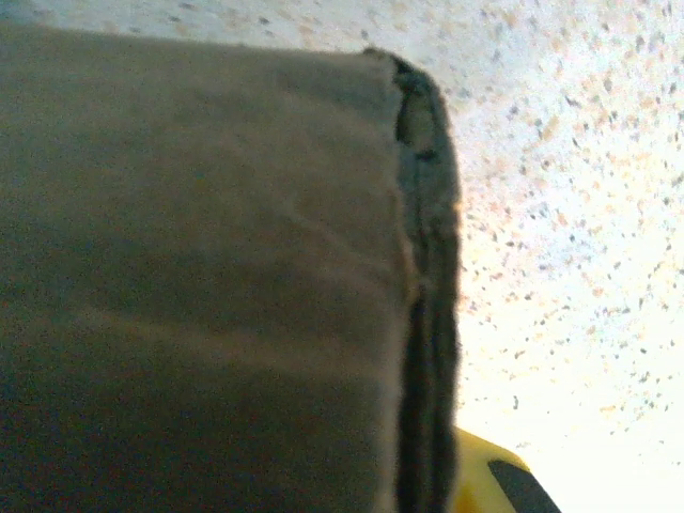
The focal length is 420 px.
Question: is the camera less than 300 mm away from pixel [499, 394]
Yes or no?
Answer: Yes.

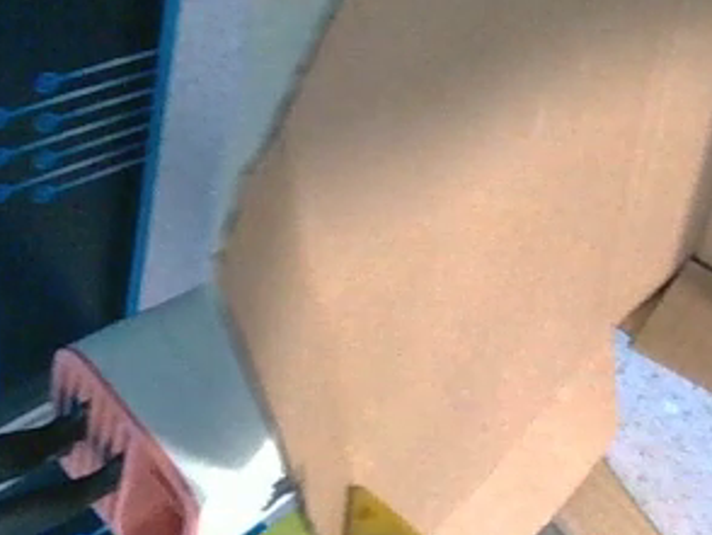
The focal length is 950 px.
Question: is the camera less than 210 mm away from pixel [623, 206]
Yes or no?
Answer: No.

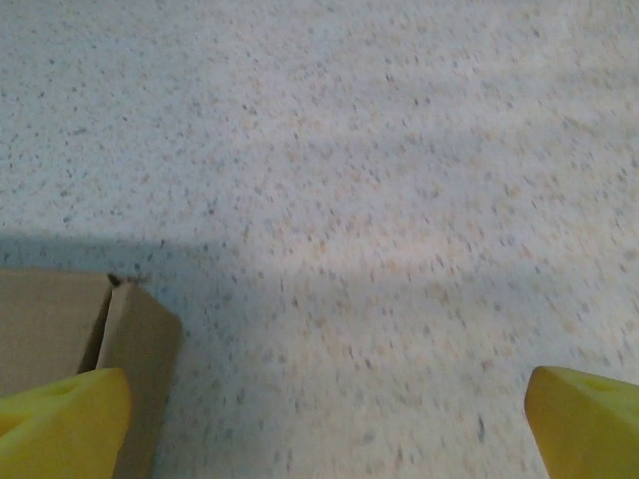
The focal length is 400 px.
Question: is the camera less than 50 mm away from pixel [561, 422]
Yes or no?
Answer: No.

